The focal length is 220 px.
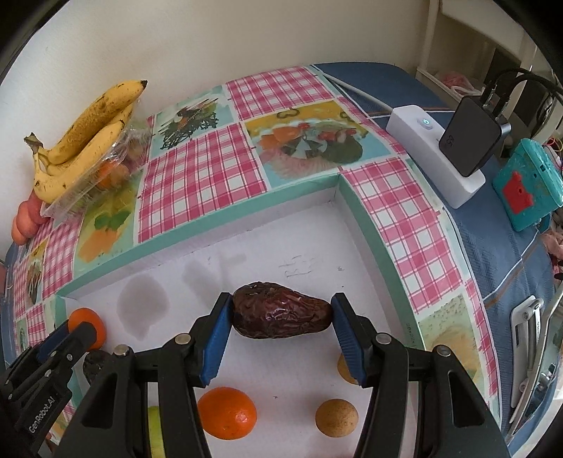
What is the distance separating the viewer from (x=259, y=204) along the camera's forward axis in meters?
0.137

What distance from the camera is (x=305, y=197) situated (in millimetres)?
144

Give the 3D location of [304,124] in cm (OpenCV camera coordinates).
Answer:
(2.6, -12.6, 20.6)

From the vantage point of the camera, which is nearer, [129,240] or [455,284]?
[455,284]

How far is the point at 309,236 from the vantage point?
5.89 inches

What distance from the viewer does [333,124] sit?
0.201 metres

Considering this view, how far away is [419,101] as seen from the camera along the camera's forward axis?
21.9cm

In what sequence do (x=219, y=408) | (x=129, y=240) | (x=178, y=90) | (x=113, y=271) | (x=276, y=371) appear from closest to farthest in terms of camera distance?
(x=219, y=408) → (x=276, y=371) → (x=113, y=271) → (x=129, y=240) → (x=178, y=90)

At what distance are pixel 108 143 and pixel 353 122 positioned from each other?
276mm

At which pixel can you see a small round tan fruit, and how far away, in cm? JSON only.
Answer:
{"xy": [334, 418], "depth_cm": 8.9}

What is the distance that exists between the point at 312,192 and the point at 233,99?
0.207 meters

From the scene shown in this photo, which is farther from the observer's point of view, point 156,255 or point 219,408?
point 156,255

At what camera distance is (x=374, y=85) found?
23.5 centimetres

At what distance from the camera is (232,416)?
0.285 feet

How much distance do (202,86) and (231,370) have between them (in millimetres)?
371

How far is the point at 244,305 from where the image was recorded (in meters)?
0.102

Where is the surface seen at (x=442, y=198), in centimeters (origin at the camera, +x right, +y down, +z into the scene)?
(15.1, -4.1, 15.8)

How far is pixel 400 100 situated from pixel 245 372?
1.155ft
